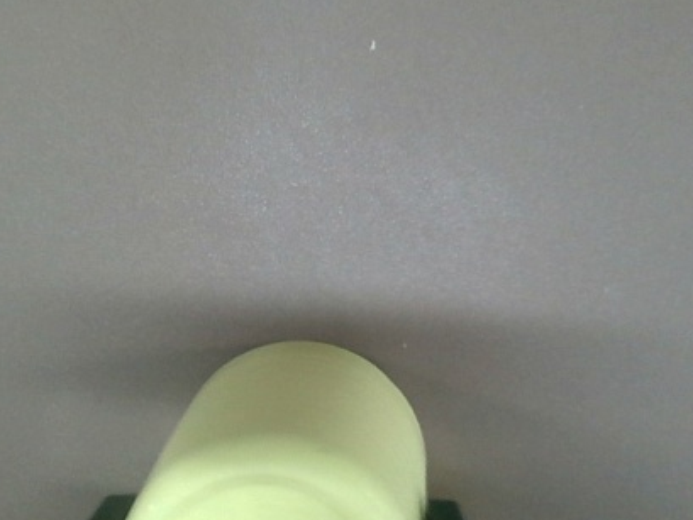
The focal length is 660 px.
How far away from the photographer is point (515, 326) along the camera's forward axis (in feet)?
0.638

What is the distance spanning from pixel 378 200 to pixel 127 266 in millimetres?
78

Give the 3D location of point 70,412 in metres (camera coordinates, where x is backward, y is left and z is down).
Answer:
(-0.195, 0.084, 0.046)

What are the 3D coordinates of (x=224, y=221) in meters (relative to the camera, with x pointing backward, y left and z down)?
(-0.196, 0.037, -0.011)

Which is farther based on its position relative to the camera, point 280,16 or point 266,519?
point 280,16

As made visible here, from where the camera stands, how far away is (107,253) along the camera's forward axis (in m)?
0.196

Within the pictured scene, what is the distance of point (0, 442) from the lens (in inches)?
7.67

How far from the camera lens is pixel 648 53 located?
0.643 ft

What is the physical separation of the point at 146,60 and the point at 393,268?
97mm

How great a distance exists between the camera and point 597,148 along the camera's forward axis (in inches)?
7.69

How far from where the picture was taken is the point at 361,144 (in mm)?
196

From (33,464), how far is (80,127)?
10.4 centimetres

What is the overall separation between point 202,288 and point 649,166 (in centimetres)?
13.7

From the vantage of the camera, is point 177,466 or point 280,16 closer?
point 177,466

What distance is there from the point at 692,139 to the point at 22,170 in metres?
0.199

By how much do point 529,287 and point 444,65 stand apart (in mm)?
70

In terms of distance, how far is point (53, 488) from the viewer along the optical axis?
194mm

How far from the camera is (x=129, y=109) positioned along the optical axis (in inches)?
7.74

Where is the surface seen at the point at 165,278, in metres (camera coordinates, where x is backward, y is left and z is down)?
(-0.196, 0.055, 0.006)

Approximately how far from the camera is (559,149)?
19.6cm
